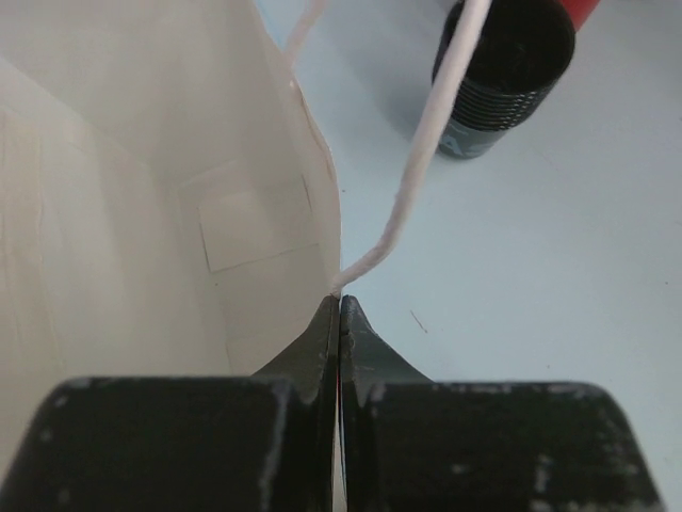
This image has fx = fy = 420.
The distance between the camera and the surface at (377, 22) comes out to 44 cm.
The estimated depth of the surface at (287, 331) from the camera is 38 cm.
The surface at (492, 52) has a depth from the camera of 33 cm.
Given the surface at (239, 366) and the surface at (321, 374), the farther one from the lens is the surface at (239, 366).
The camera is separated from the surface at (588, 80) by 42 cm.
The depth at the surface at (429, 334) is 38 cm.
